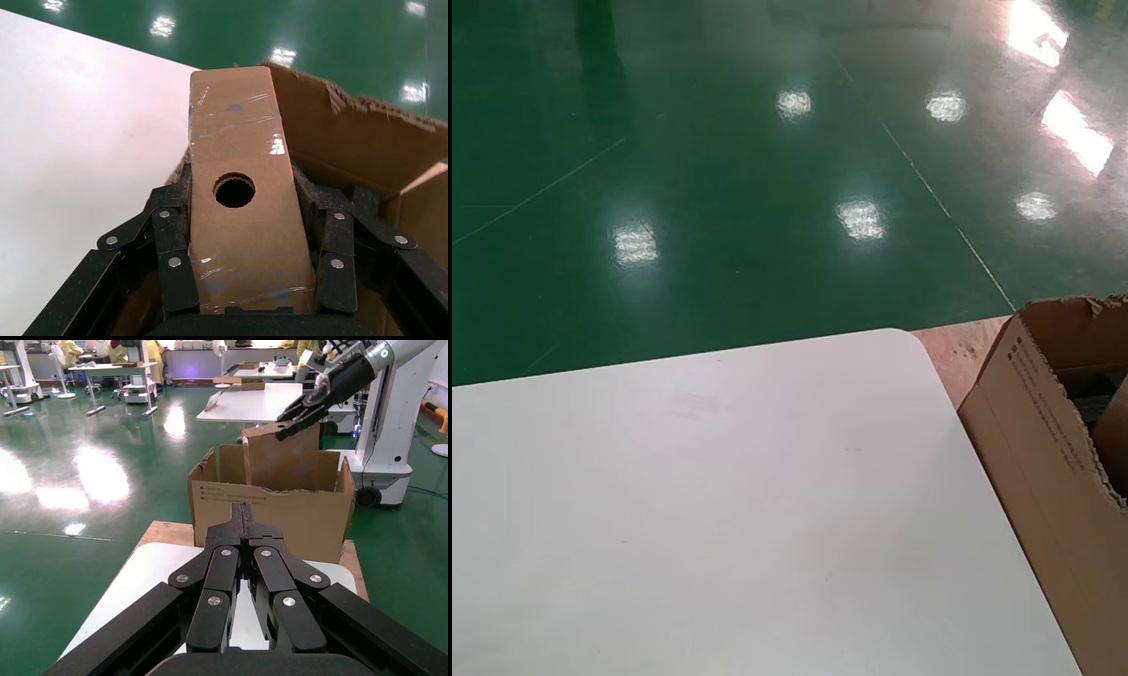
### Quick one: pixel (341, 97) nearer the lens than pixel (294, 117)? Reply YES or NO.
YES.

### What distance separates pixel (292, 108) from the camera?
42 cm.

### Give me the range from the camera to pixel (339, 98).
38 cm.

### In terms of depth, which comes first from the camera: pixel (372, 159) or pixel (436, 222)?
Pixel (436, 222).

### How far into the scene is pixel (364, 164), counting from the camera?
46 cm.

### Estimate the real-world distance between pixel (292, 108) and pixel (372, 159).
14 cm.

